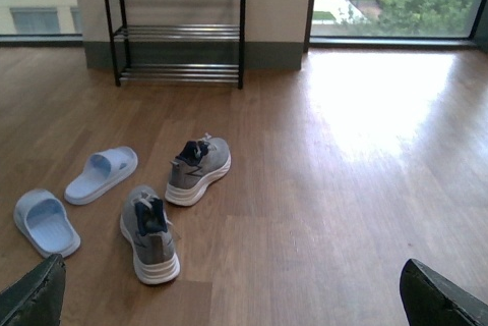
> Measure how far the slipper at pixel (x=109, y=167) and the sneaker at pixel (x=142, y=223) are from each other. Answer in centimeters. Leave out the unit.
31.9
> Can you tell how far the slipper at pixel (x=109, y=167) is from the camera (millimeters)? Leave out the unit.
1009
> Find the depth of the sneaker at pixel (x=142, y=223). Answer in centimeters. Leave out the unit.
73.5
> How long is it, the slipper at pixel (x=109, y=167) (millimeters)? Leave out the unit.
213
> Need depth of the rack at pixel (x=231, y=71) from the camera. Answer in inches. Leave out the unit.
68.1
